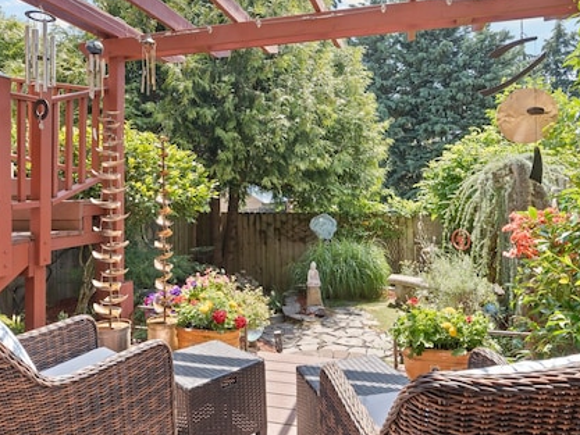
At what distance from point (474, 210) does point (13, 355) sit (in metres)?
5.38

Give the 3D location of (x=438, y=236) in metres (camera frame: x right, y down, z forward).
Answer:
(2.23, 0.28, 8.03)

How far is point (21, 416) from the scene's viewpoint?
1486mm

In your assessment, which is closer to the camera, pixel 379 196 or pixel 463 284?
pixel 463 284

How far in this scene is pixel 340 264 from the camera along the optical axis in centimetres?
754

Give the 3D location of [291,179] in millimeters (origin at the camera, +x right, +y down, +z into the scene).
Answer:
(16, -552, 7635)

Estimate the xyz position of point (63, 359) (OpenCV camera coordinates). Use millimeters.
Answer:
(-970, 604, 2253)

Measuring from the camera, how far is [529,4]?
3.49 metres

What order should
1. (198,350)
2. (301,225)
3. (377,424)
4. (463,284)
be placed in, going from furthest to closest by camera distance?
(301,225) → (463,284) → (198,350) → (377,424)

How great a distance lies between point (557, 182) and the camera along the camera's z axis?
511cm

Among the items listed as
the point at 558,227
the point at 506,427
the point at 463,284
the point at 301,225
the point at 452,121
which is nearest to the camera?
the point at 506,427

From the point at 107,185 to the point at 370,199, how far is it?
5.61m

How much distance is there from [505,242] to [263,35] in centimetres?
324

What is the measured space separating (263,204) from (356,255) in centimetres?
478

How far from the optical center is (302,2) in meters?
7.82

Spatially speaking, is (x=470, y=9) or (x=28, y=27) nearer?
(x=28, y=27)

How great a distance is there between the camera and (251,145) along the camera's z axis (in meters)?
7.26

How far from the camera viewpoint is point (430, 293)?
546 cm

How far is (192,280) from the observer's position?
3619 mm

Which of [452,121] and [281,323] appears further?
[452,121]

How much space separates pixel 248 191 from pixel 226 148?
3.83 feet

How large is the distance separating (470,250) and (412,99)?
8.59m

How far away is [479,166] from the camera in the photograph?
250 inches
